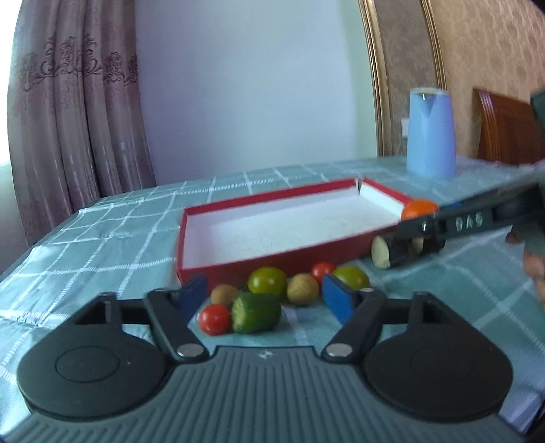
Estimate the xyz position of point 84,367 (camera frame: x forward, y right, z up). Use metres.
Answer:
(0.043, -0.046, -0.038)

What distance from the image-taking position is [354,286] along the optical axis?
7.69 inches

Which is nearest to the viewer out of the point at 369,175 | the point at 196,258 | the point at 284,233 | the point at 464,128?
the point at 196,258

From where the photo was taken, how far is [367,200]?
442mm

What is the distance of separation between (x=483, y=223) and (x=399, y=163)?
701mm

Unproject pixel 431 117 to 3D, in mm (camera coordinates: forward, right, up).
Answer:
(524, 432, 256)

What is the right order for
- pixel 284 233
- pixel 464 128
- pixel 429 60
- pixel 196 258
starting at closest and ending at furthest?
pixel 196 258
pixel 284 233
pixel 429 60
pixel 464 128

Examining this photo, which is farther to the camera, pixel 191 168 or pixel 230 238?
pixel 191 168

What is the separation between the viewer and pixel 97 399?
0.115ft

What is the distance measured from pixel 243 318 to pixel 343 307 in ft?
0.318

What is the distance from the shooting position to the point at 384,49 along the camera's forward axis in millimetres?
927

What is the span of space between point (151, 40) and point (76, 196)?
39.08 inches

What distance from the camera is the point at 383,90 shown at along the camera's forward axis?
1.001 meters

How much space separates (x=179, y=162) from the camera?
137.9 cm

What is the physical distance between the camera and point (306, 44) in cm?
107.0

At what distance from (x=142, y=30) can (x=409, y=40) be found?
4.852 feet

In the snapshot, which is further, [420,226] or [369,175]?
[369,175]

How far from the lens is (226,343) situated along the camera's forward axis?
180 mm

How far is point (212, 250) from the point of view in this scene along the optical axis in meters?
0.327

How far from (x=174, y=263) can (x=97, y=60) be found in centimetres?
112.5

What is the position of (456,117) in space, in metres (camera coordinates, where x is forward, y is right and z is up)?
(1.007, 1.031, 0.533)

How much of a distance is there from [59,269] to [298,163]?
3.893 ft
